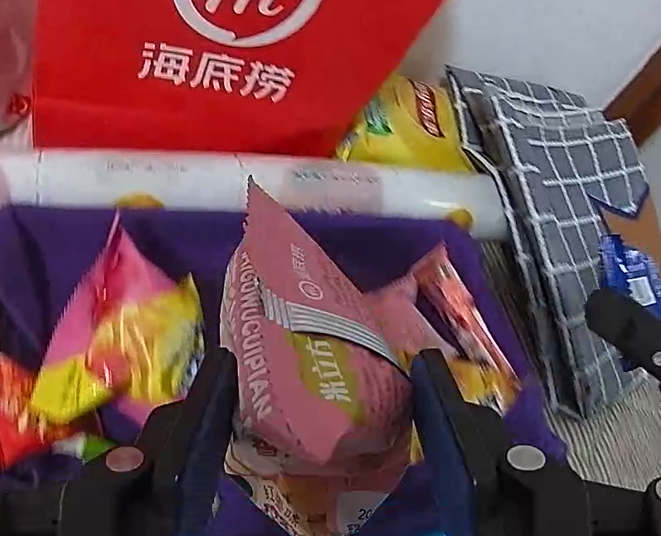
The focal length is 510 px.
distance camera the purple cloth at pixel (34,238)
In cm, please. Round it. 25 cm
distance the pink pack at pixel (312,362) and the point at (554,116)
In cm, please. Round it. 50 cm
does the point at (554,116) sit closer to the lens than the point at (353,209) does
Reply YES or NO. NO
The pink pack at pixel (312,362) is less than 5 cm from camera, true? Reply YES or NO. NO
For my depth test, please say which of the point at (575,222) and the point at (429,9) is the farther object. The point at (575,222)
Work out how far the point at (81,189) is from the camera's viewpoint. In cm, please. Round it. 26 cm
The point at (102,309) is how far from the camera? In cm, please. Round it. 22 cm
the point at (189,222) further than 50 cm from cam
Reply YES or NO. NO
